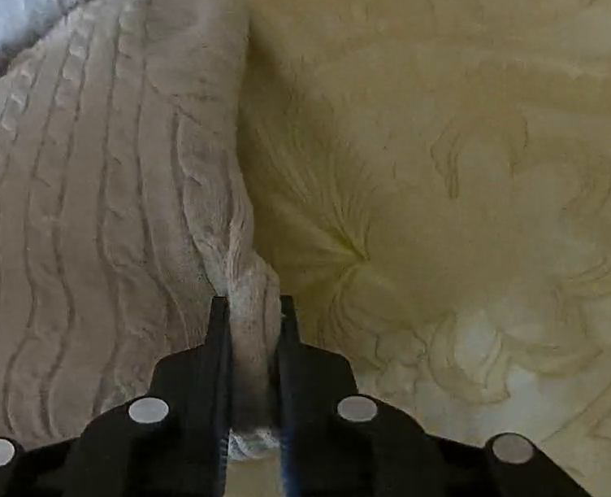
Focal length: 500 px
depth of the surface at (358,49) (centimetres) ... 19.0
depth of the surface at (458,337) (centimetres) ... 12.1
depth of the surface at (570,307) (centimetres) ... 11.3
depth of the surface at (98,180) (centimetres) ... 14.2
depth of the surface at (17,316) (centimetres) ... 12.5
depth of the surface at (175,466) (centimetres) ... 7.2
